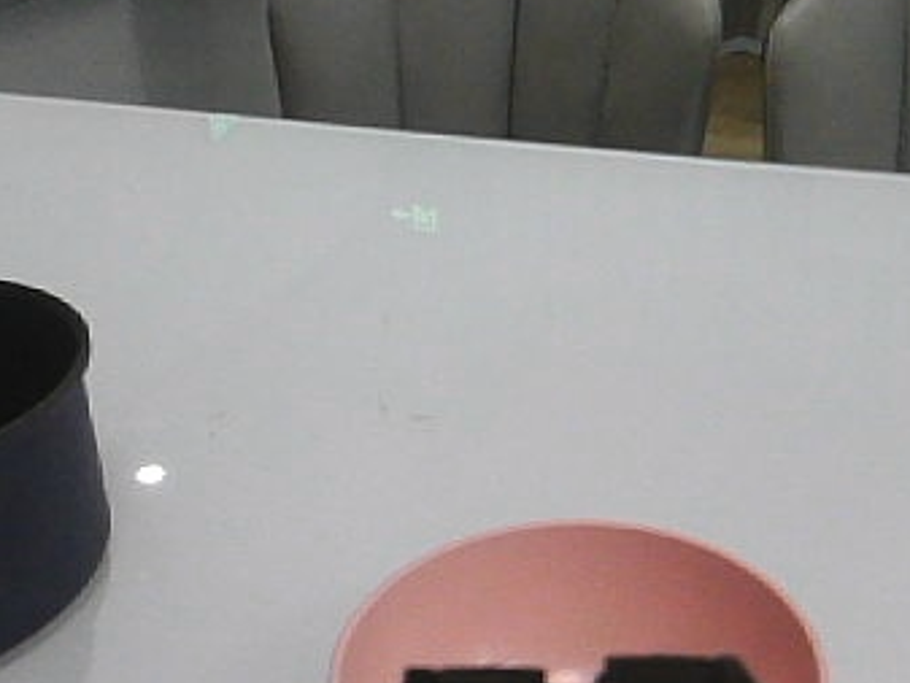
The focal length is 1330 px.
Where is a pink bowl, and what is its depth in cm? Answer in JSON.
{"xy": [579, 597], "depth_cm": 42.9}
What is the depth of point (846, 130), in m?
1.239
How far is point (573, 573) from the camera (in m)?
0.428
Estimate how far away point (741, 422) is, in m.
0.598
